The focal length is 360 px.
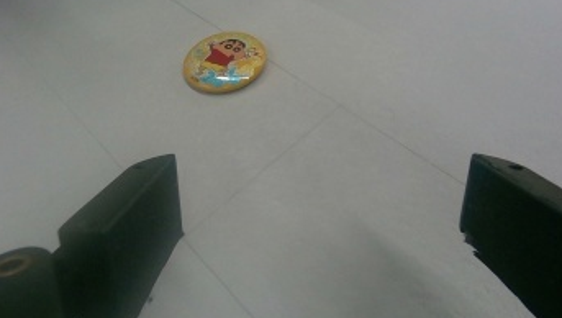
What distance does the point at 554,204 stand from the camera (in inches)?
2.64

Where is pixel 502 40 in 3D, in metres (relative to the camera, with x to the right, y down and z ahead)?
(0.122, -0.065, 0.191)

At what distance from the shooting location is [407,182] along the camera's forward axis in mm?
145

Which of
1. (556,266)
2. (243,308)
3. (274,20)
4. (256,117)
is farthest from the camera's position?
(274,20)

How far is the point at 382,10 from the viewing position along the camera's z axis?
21.2cm

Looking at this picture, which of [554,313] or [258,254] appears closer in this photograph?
[554,313]

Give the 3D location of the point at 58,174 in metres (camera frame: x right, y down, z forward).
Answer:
(-0.098, 0.007, 0.158)

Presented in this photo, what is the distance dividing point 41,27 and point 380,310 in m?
0.251

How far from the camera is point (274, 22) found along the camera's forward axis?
21.2 centimetres

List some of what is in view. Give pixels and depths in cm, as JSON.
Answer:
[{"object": "badge", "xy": [223, 63], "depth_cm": 18.2}]

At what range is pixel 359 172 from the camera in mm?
149

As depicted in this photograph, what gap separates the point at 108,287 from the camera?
6.4 cm

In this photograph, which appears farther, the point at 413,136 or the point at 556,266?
the point at 413,136

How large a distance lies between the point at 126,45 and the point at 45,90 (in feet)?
0.164

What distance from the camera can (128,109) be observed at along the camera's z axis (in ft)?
0.585

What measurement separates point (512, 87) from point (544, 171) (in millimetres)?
48

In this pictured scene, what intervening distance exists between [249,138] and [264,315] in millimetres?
76

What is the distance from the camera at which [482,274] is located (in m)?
0.123
